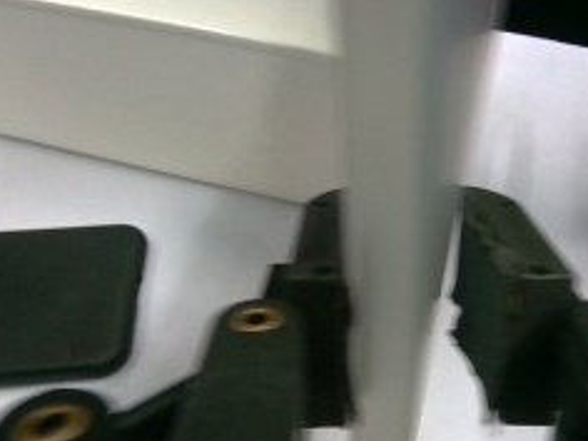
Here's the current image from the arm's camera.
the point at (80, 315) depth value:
0.230 m
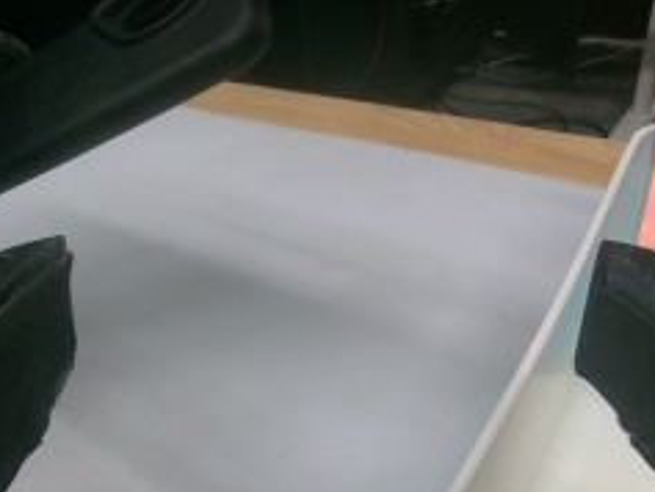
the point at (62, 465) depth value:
0.266 m
